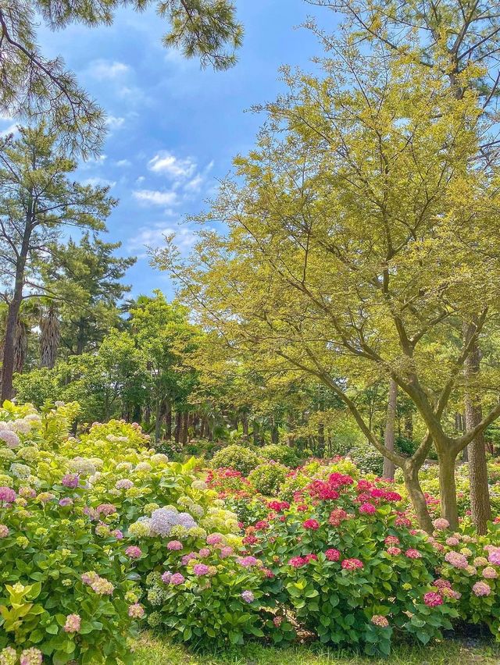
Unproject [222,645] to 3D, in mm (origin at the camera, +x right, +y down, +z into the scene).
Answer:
(-166, 1869, 2559)

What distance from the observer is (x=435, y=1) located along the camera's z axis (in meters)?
5.53

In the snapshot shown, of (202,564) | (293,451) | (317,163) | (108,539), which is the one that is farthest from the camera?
(293,451)

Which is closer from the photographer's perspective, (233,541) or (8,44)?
(233,541)

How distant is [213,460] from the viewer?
11.1 meters

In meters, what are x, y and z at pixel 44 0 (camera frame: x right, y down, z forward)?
(-1.79, -2.89, 3.73)

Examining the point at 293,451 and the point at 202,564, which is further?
the point at 293,451

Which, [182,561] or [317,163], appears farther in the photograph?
[317,163]

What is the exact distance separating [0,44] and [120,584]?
4.42 meters

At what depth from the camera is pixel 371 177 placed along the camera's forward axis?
3580 millimetres

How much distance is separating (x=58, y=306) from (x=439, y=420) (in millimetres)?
16439

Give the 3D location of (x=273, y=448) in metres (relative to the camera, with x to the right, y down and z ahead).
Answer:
(0.75, 3.67, 13.54)

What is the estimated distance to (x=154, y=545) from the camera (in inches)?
107

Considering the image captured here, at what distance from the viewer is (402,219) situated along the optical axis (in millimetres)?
3801

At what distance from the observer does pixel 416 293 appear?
3.77 meters

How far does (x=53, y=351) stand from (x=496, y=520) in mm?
16894

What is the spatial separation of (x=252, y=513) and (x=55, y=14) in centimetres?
492

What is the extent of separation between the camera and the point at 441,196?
3590 mm

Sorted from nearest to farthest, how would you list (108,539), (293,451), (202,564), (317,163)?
1. (108,539)
2. (202,564)
3. (317,163)
4. (293,451)

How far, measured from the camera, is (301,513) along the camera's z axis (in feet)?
10.4

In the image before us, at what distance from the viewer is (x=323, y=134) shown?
3.61 m

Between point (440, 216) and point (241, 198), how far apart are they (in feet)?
5.93

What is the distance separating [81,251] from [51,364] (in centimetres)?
600
